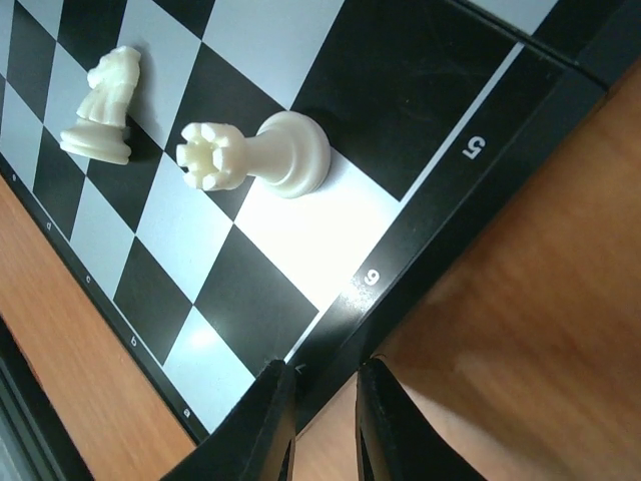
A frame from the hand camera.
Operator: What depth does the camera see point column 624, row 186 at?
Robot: Approximately 6.8 cm
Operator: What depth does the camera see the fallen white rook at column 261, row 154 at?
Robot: Approximately 8.9 cm
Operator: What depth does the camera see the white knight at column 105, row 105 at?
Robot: Approximately 13.7 cm
